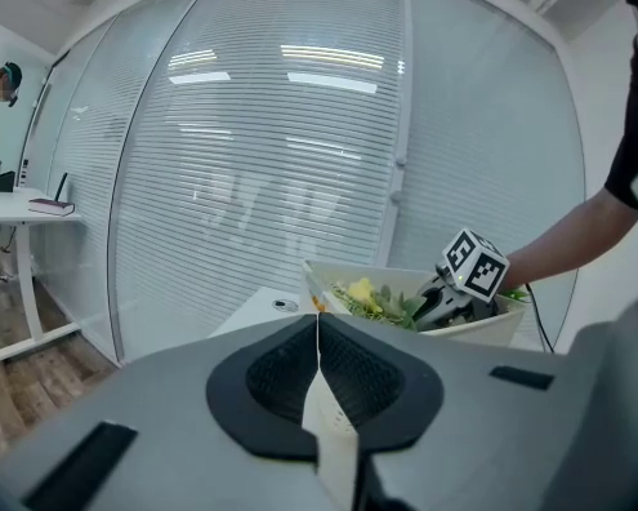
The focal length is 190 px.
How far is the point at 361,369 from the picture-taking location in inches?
3.18

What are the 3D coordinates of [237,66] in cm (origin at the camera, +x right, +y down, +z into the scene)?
(-29.7, -66.2, 46.6)

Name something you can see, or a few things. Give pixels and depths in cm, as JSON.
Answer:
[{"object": "basket", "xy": [474, 324], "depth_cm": 17.3}]

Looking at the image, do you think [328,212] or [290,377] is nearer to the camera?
[290,377]

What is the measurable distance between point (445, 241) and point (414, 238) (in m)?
0.11

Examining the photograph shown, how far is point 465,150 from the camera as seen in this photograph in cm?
48.4

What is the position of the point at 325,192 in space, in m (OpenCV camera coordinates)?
(0.018, -0.177, 0.529)

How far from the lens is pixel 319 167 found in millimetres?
518

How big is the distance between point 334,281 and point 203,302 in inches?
19.50

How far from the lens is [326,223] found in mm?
543

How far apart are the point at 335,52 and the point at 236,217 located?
659mm

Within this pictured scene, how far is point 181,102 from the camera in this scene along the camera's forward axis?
496mm

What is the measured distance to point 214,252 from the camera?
22.76 inches

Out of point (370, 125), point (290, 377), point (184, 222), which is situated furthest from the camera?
point (184, 222)

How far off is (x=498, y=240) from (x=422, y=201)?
330 millimetres

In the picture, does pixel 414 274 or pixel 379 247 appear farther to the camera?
pixel 379 247

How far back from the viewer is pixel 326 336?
4.11 inches

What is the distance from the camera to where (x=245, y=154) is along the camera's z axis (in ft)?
1.71
